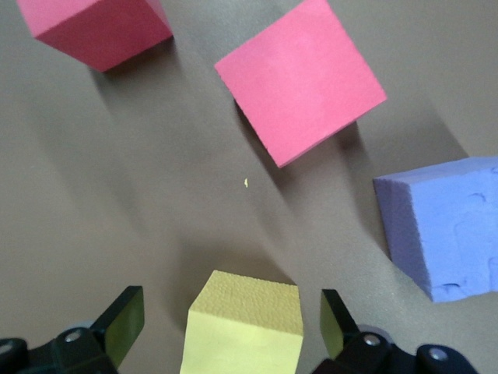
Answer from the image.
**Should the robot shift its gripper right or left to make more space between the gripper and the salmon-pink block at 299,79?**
left

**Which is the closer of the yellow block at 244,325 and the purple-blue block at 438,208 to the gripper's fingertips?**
yellow block

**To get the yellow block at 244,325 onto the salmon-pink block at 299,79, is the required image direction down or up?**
up

